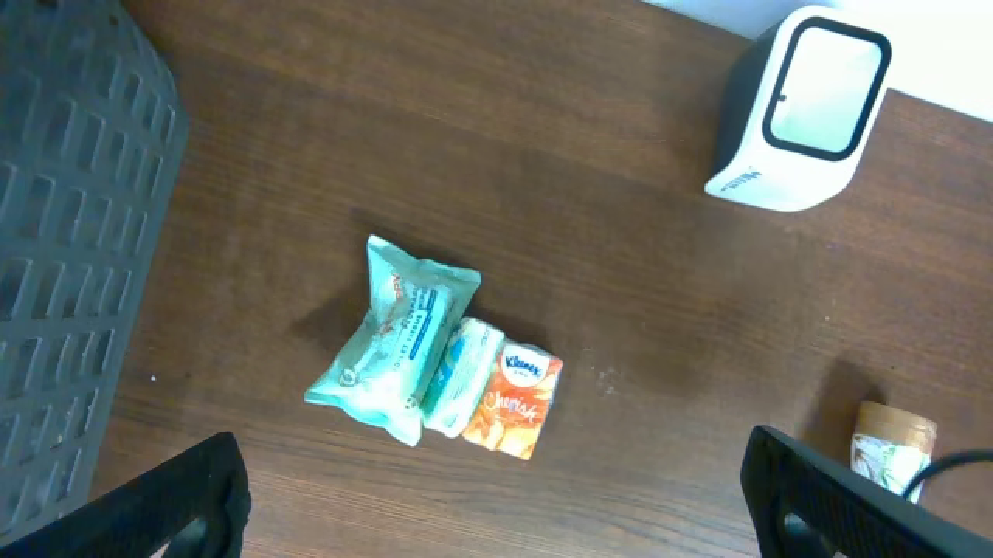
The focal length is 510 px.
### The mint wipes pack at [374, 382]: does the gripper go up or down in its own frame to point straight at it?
Down

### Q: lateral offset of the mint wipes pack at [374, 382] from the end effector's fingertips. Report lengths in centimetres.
7.8 cm left

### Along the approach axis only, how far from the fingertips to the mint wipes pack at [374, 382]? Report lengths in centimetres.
About 18.8 cm

